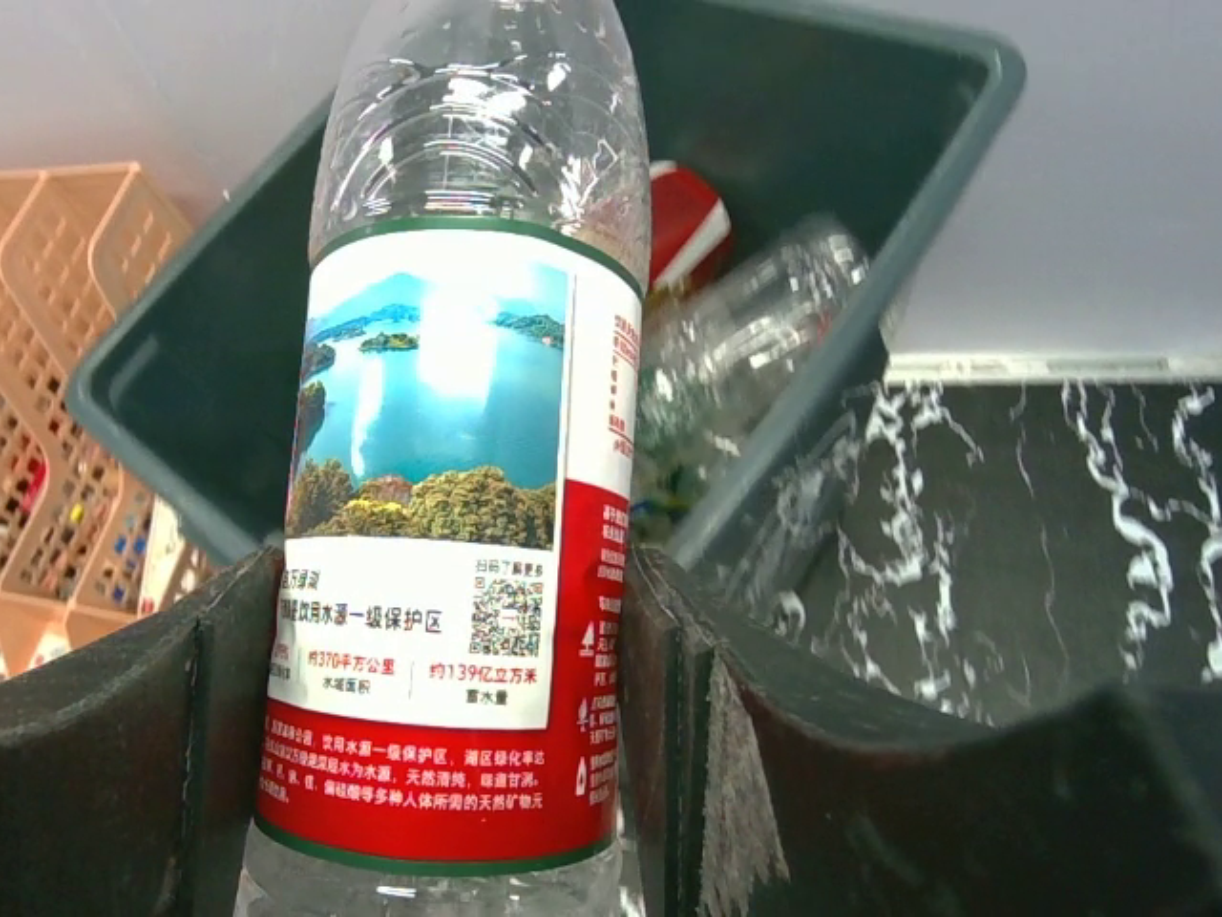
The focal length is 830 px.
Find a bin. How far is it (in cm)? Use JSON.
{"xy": [831, 106], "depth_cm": 35.8}
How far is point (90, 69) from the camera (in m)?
0.54
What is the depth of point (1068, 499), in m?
0.54
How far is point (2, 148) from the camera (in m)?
0.61
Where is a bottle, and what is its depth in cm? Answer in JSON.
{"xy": [443, 740], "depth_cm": 11.4}
